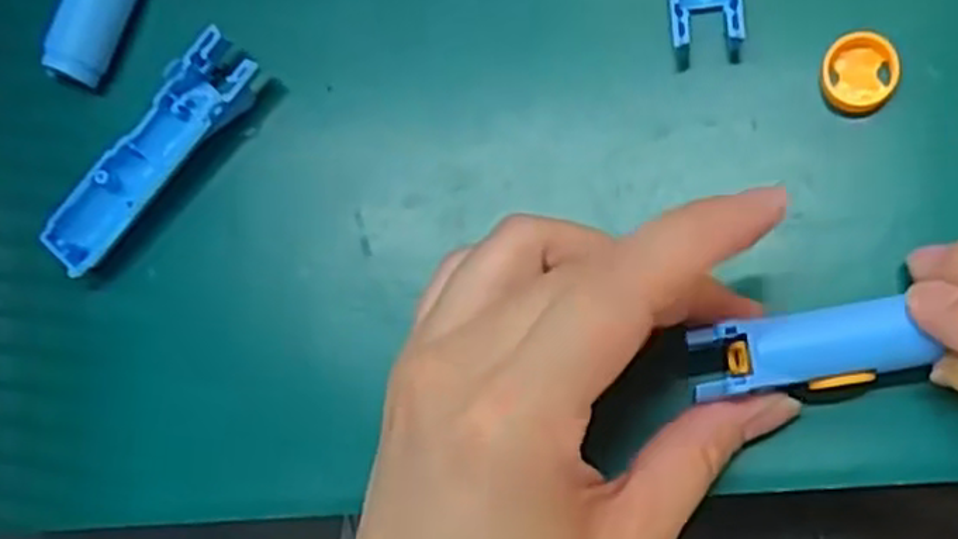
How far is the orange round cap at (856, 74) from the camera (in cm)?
25.5
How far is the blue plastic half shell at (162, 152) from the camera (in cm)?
27.2
